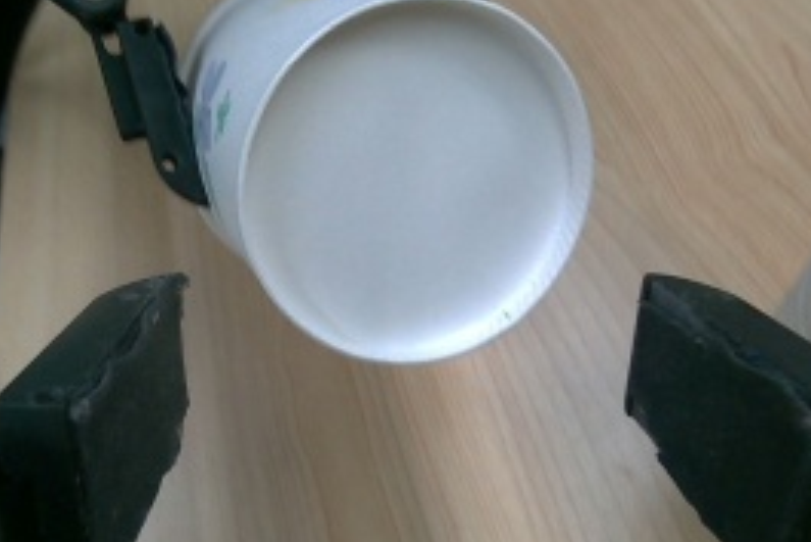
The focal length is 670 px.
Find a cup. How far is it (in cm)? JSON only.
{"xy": [393, 120], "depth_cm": 11.8}
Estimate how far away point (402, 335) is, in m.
0.132
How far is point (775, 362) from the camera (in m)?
0.071
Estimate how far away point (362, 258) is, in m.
0.125
